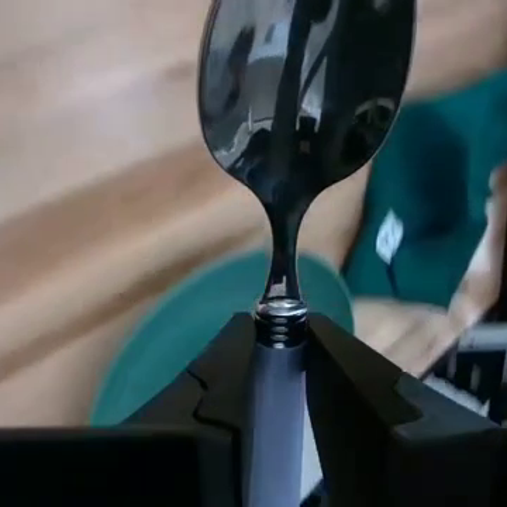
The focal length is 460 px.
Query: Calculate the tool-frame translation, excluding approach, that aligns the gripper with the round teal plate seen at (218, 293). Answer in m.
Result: Left by 0.030 m, down by 0.085 m.
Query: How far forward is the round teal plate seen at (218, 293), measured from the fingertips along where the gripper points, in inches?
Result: 8.3 in.
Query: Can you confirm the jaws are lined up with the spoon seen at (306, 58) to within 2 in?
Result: No.
